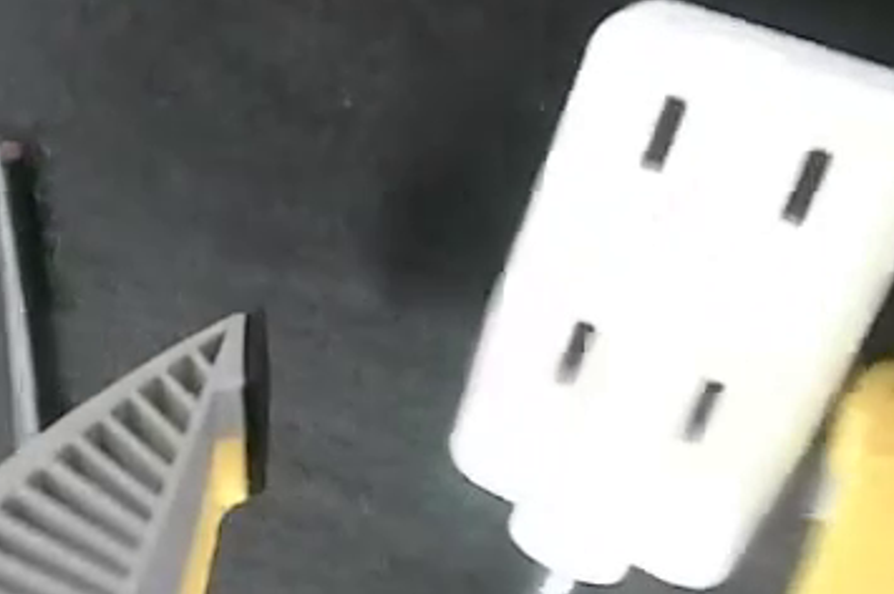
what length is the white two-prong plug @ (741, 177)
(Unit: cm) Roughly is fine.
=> 6
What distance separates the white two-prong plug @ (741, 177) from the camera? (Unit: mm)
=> 112
